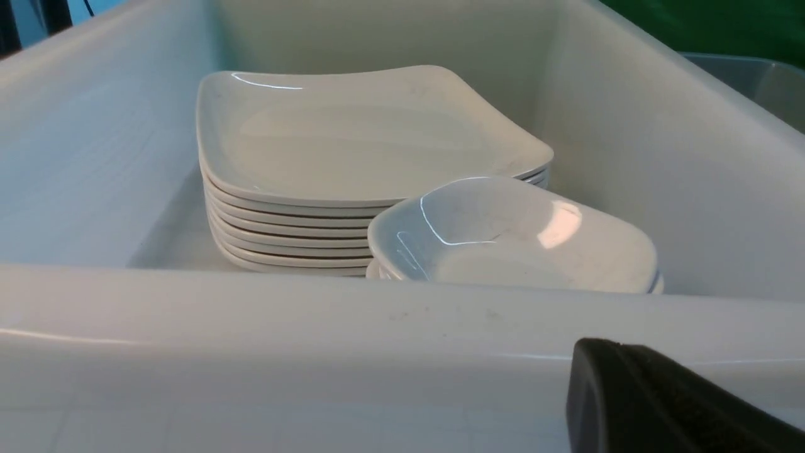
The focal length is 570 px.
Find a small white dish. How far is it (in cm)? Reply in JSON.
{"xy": [493, 231], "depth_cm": 31.8}
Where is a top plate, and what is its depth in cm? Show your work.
Location: (344, 140)
Endpoints: (199, 142), (527, 132)
Apparent size = √((527 − 199)² + (142 − 132)²) = 328 px
Real size ≈ 24.4 cm
Depth = focal length × real size ÷ apparent size = 570 × 24.4 ÷ 328 = 42.4 cm
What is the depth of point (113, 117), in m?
0.37
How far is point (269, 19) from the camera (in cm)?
55.7
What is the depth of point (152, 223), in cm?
43.0
